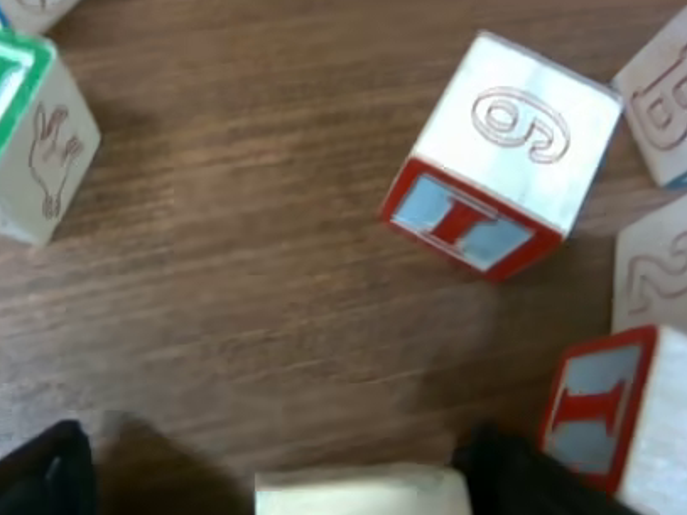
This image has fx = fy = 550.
The distance between the lens and the spot at pixel 4,124 is 0.086 m.
The distance between the lens and the spot at pixel 508,223 is 0.100 m.
The distance between the lens and the spot at pixel 132,291 is 0.110 m.
The distance between the lens and the spot at pixel 402,43 is 0.139 m.
The distance between the lens and the spot at pixel 483,419 is 0.113 m.
The distance between the lens and the spot at pixel 97,348 is 0.106 m.
Measured point to point, the spot at pixel 39,225 and the spot at pixel 483,419 are 0.098 m apart.
